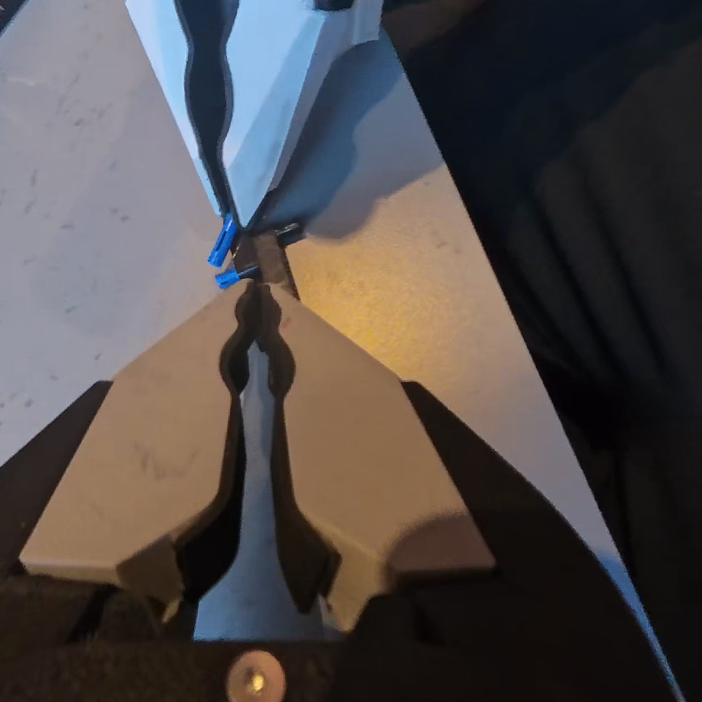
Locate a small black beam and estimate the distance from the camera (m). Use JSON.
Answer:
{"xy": [269, 253], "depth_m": 0.157}

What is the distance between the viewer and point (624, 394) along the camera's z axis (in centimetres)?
25.4

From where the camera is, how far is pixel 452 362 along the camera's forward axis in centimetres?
14.9

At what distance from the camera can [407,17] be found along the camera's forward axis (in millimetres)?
295

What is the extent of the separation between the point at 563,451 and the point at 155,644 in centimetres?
11.7

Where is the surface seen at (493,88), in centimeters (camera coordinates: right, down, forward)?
(6.7, -13.0, 26.0)

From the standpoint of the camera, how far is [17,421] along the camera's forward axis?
6.47 inches

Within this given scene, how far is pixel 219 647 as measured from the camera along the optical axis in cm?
5.2

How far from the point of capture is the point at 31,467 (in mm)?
70

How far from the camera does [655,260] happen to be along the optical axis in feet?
0.779

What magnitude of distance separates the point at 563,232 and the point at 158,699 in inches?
9.83

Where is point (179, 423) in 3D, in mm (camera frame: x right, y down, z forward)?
(-30, 13, 82)

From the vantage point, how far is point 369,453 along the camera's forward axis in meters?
0.083
